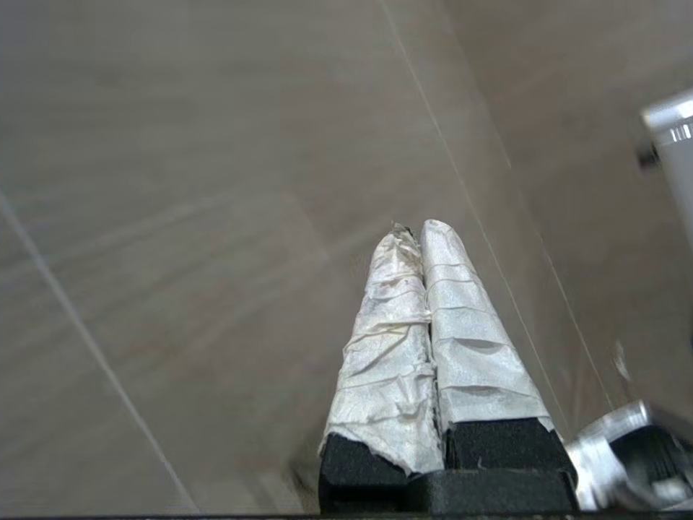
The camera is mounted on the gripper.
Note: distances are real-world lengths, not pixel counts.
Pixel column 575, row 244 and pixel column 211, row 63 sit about 950 mm from each other.
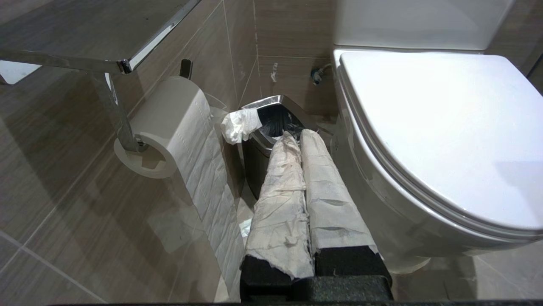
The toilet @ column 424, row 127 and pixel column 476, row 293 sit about 487 mm from each other.
